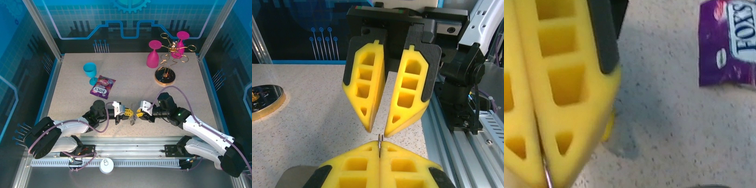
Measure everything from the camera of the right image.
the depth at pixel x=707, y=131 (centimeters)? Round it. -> 34cm
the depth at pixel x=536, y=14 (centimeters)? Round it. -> 10cm
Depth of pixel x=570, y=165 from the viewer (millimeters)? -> 90mm
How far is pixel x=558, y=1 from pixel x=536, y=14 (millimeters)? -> 10mm
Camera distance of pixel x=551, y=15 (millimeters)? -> 105mm
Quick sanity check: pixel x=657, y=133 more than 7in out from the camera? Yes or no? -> yes
